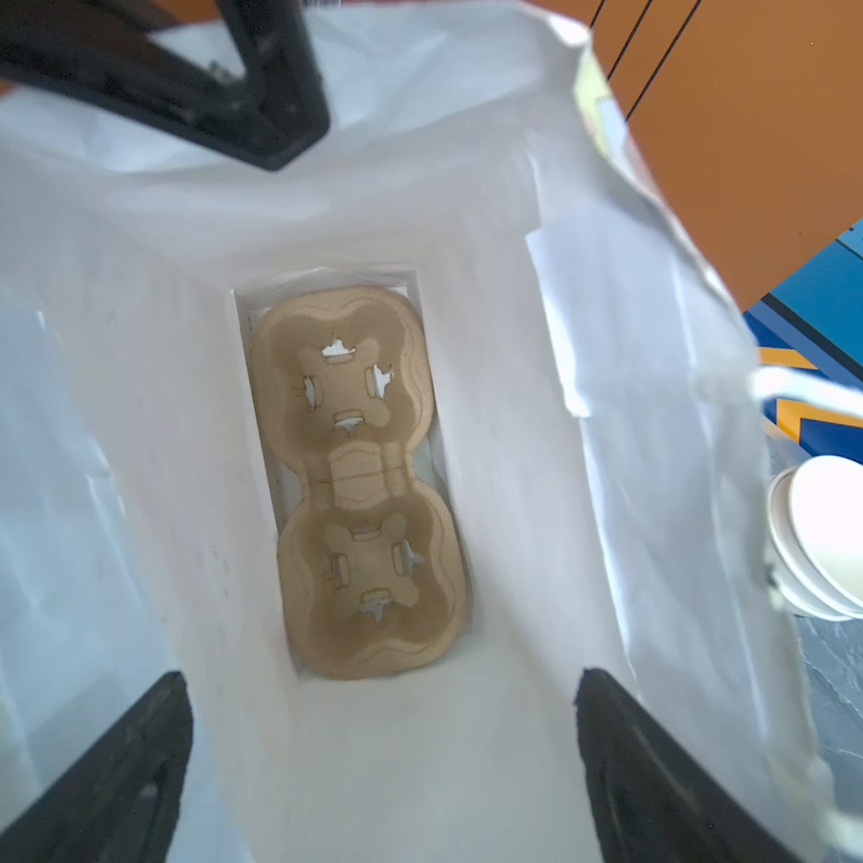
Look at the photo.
For the TCP to aim directly at the bag at (580, 334), the required in-plane correction is 42 mm right and 56 mm up.
